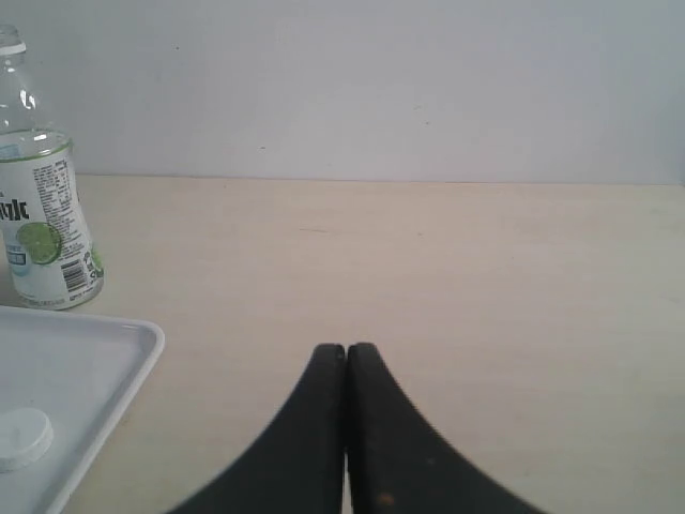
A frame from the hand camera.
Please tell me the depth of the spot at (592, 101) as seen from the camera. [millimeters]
634 millimeters

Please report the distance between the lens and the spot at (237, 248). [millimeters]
550 millimeters

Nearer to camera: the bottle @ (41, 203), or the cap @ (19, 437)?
the cap

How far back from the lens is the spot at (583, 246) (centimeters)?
57 centimeters

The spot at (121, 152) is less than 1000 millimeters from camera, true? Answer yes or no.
yes

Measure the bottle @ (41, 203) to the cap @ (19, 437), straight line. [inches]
7 inches

